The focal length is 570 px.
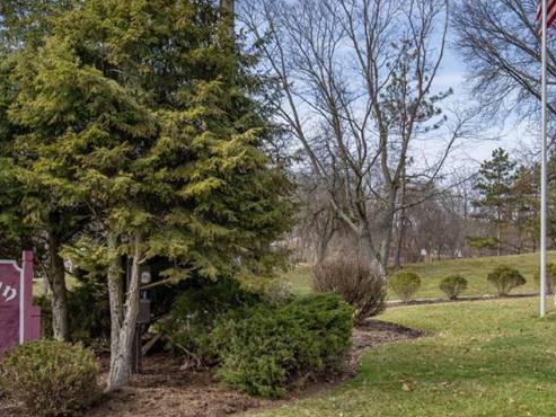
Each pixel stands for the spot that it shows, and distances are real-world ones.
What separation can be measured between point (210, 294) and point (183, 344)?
589mm

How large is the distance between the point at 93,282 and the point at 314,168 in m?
20.4

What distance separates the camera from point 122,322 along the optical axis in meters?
5.49

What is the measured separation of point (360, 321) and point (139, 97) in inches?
245

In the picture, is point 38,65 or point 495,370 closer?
point 38,65

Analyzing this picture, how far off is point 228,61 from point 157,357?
3.43m

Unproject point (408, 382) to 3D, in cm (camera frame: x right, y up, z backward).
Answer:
(124, -167, -556)

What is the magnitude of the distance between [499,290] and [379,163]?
39.8 ft

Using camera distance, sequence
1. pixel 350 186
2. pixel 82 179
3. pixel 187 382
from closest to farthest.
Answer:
pixel 82 179 → pixel 187 382 → pixel 350 186

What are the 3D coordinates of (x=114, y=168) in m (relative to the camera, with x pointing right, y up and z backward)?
(-1.38, 0.34, -4.77)

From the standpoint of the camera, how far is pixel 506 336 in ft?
27.8

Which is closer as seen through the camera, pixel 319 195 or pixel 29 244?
pixel 29 244

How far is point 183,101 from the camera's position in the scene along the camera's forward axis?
204 inches

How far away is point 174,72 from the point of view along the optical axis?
547 cm

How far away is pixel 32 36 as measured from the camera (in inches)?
217

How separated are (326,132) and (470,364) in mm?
20797

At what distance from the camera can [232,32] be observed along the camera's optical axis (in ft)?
20.6

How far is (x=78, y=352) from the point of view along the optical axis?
4.38 meters

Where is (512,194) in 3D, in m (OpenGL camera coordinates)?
(16.58, 0.94, -42.76)

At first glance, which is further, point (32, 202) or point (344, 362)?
point (344, 362)

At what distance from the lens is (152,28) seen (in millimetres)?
5201

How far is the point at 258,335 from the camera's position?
202 inches

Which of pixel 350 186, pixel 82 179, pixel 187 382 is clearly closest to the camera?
pixel 82 179
